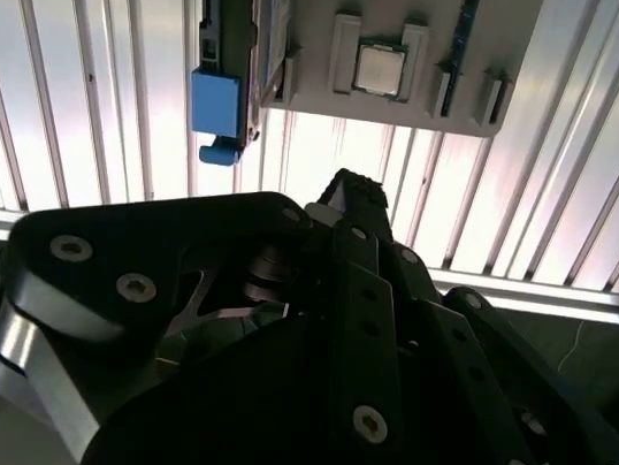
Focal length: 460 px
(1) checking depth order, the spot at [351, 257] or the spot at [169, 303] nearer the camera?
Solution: The spot at [169, 303]
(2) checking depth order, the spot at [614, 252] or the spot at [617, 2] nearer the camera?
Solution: The spot at [617, 2]
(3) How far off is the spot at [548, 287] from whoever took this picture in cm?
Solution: 43 cm
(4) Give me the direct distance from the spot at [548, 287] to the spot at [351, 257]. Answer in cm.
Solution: 39 cm
